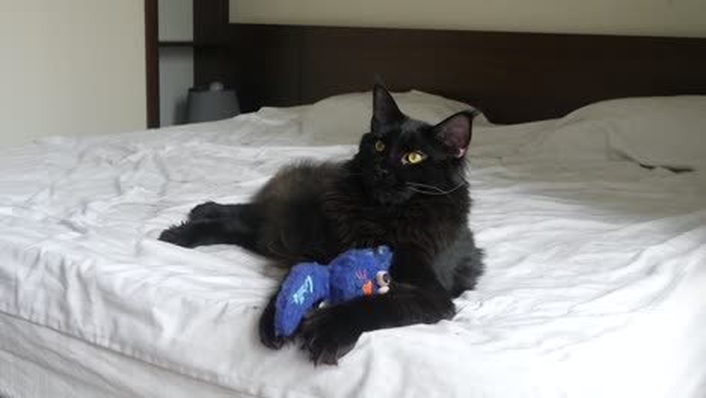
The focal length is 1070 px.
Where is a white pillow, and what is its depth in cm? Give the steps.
Position in the image: (359, 113)
Edges: (302, 122), (481, 115)
Size in pixels = √((481 - 302)² + (122 - 115)²) = 179 px
Physical size ≈ 49.1 cm
Distance from the camera = focal length × physical size / size in pixels = 1070 × 49.1 / 179 = 293.5 cm
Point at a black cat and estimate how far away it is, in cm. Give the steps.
Position in the image: (362, 214)
Edges: (160, 238), (468, 193)
Size in pixels = √((468 - 160)² + (238 - 193)²) = 311 px
Physical size ≈ 46.0 cm
Distance from the camera = focal length × physical size / size in pixels = 1070 × 46.0 / 311 = 158.3 cm
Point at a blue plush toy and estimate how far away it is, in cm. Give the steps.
Position in the image: (331, 284)
Edges: (275, 309), (391, 255)
Size in pixels = √((391 - 275)² + (309 - 255)²) = 128 px
Physical size ≈ 17.5 cm
Distance from the camera = focal length × physical size / size in pixels = 1070 × 17.5 / 128 = 146.3 cm
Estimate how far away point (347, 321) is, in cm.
136.5
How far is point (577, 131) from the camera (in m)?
2.588
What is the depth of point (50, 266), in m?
1.609
